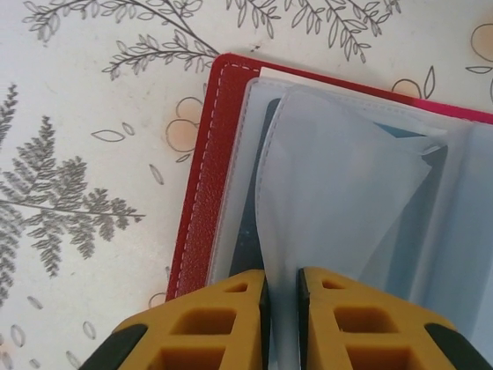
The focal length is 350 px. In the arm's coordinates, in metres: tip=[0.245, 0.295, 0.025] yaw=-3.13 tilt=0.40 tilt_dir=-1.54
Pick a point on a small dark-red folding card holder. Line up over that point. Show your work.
Small dark-red folding card holder: pixel (195, 213)
Spot straight below the gripper: (284, 285)
Error right in the image ≈ -0.027 m
Error up in the image ≈ 0.017 m
Image right, in the arm's axes = (cos(yaw), sin(yaw)) = (cos(-3.13), sin(-3.13)) = (-1.000, -0.012)
Image up, in the arm's axes = (-sin(yaw), cos(yaw)) = (0.012, -1.000)
Move = error right * image right + error up * image up = -0.027 * (-1.000, -0.012) + 0.017 * (0.012, -1.000) = (0.027, -0.017) m
New position = tip + move = (0.245, 0.295) + (0.027, -0.017) = (0.272, 0.278) m
Length of the move = sqrt(0.027^2 + (-0.017)^2) = 0.032 m
Already lined up (within 0.02 m)? 0.032 >= 0.02, so no
